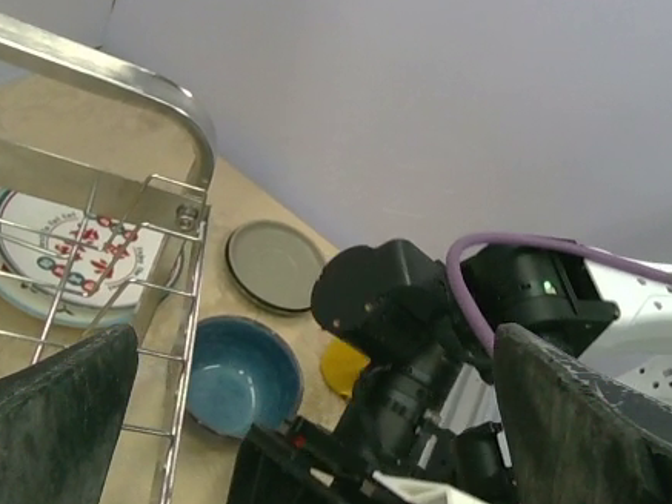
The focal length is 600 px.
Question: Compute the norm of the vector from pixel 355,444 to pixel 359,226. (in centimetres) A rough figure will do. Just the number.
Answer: 55

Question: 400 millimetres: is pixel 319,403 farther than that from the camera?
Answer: yes

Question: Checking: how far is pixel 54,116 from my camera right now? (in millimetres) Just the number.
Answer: 799

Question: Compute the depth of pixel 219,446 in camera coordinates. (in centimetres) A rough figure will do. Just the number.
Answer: 62

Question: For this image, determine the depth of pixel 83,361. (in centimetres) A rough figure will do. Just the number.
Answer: 12

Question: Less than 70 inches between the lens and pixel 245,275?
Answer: yes

